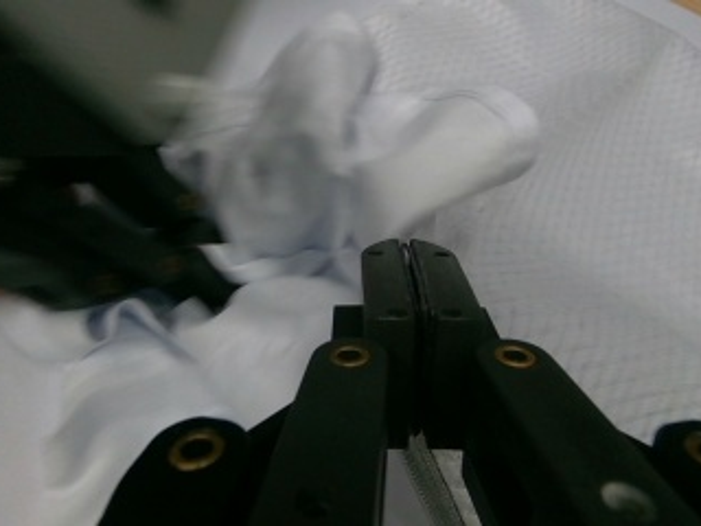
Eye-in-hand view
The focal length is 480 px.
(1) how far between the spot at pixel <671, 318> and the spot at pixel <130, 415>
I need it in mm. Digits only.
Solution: 232
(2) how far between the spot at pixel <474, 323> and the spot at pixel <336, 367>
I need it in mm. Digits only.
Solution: 25
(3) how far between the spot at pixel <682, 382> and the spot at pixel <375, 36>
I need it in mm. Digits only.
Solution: 234
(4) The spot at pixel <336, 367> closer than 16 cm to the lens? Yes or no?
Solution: Yes
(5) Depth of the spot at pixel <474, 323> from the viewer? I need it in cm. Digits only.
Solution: 8.0
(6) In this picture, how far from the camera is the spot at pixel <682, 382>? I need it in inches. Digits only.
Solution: 7.9
